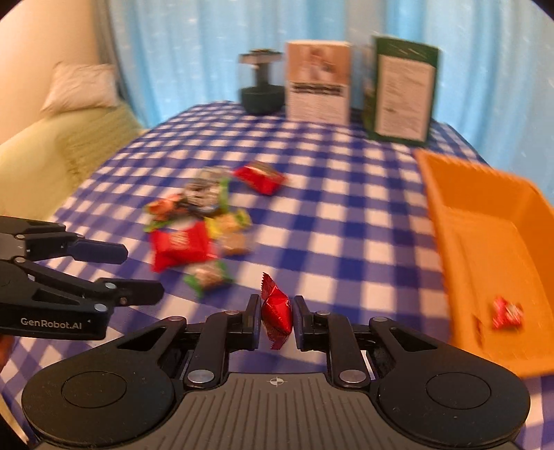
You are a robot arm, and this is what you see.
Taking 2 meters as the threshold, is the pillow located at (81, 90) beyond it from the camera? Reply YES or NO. NO.
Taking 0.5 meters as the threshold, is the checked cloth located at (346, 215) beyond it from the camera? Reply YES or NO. NO.
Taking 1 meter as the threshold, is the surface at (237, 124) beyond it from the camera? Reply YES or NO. NO.
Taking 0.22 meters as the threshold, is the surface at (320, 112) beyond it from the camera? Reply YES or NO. YES.
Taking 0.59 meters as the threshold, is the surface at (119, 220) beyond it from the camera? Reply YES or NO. NO.
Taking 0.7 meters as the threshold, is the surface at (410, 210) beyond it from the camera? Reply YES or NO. NO.
